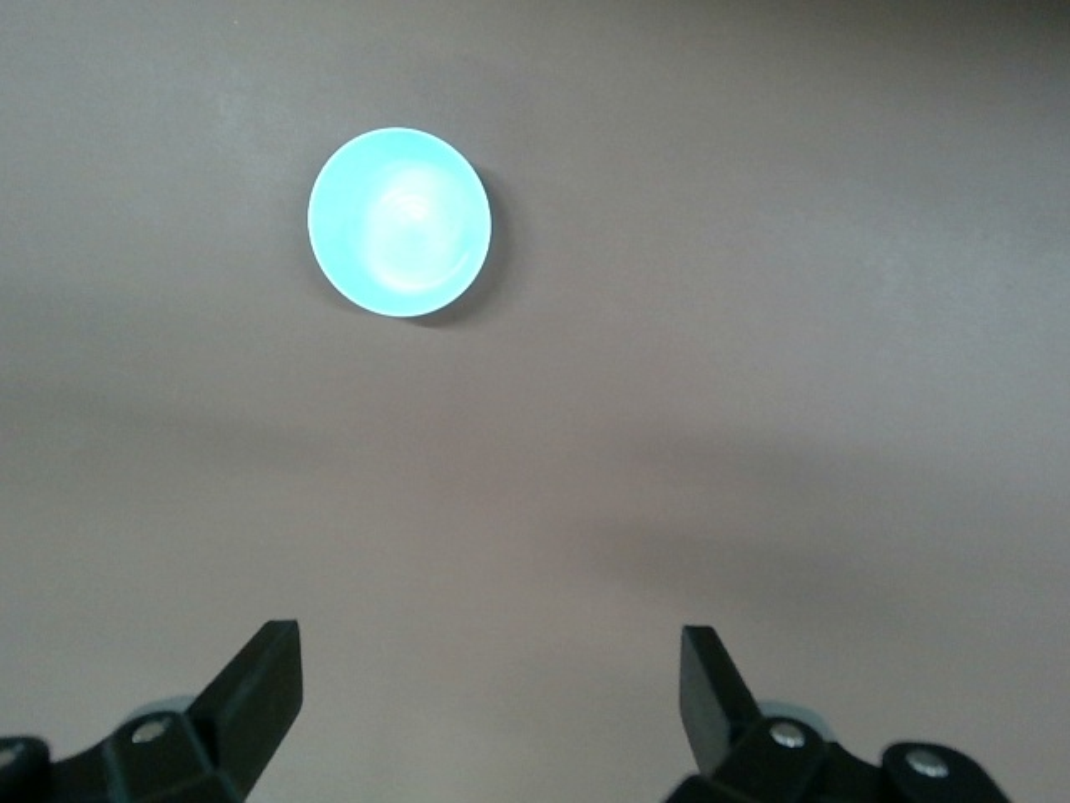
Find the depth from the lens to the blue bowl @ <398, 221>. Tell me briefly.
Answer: Estimated at 456 mm.
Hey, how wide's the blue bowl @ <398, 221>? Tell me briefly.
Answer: I'd put it at 123 mm.
